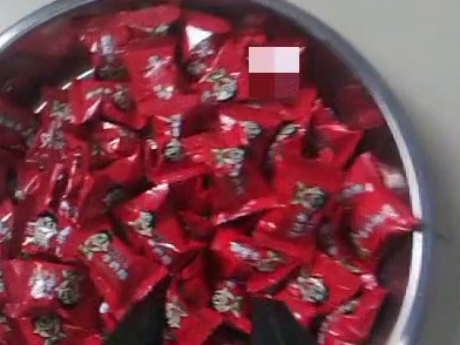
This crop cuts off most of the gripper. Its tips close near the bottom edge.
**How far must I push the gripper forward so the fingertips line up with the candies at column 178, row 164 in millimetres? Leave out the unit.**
155

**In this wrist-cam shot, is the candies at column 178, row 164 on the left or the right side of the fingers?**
left

